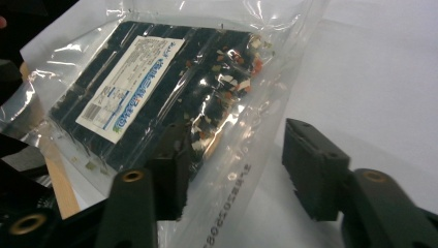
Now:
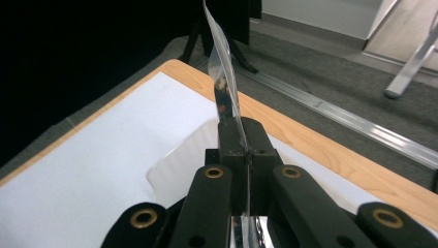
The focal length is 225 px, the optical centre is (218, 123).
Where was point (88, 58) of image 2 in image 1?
out of view
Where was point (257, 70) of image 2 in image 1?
out of view
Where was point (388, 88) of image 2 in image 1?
out of view
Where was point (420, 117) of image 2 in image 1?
out of view
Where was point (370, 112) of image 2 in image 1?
out of view
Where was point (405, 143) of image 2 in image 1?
out of view
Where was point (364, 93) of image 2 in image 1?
out of view
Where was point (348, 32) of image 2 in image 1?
out of view
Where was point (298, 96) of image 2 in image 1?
out of view
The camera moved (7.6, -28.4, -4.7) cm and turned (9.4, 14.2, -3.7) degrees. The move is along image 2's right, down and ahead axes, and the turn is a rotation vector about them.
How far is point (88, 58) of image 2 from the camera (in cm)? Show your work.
In image 1: out of view, so can't triangulate
Depth by eye ≈ 125.9 cm
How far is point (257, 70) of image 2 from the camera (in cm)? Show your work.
In image 1: out of view, so can't triangulate
Depth by eye ≈ 144.4 cm
